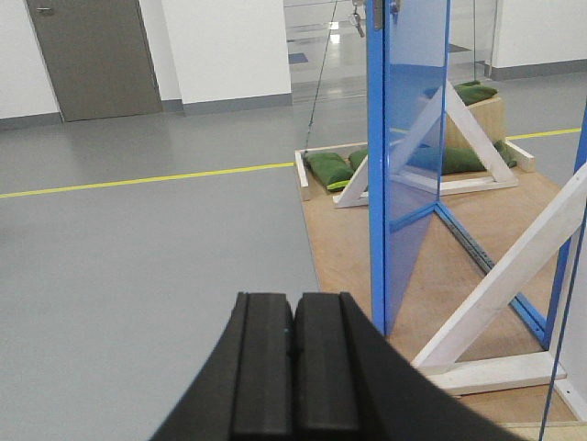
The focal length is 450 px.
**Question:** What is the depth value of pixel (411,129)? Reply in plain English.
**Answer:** Pixel (411,129) has a depth from the camera of 1.25 m.

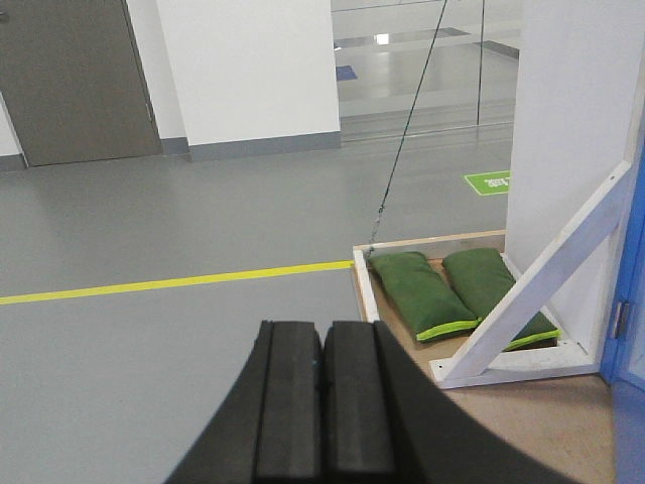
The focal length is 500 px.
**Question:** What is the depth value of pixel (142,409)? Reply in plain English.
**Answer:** Pixel (142,409) has a depth from the camera of 1.34 m.

